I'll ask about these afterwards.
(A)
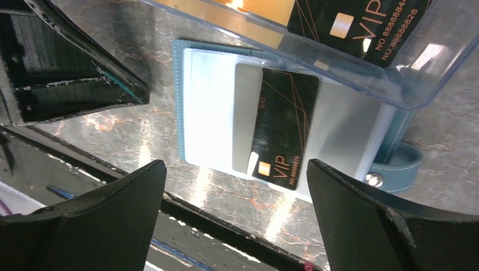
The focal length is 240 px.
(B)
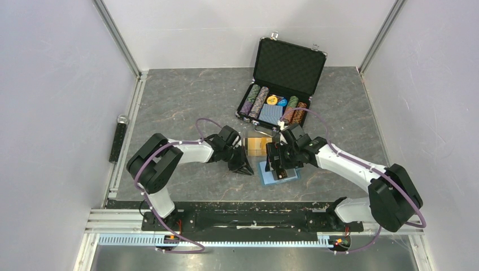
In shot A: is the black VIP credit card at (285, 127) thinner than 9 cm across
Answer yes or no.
Yes.
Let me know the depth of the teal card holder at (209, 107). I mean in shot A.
17.9 cm.
